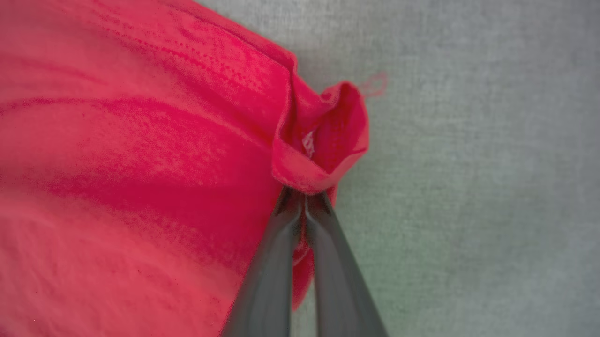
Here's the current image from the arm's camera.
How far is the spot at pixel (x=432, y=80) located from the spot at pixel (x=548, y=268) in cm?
11.7 cm
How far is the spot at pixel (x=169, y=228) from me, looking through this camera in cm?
10.5 cm
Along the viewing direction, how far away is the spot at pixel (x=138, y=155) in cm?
10.5 cm
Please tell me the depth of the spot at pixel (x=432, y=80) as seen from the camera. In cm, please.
9.1 cm
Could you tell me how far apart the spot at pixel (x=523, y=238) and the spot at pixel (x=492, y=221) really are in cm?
2.1 cm
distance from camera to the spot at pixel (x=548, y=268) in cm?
11.0 cm
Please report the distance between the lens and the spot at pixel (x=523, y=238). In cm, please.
10.6 cm
